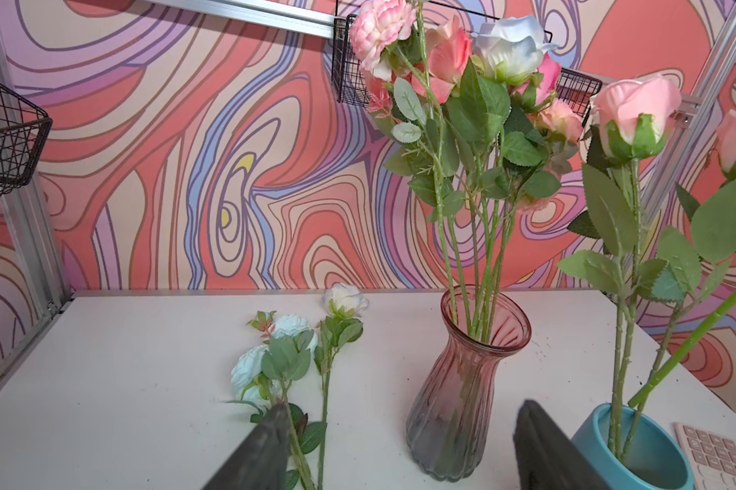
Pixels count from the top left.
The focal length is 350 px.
> Does dragging the blue ceramic vase leftward take it away from the middle of the image?
no
> To push the blue ceramic vase off the nearer of the photo's left and right edges, which side of it do I poke, right or left?
left
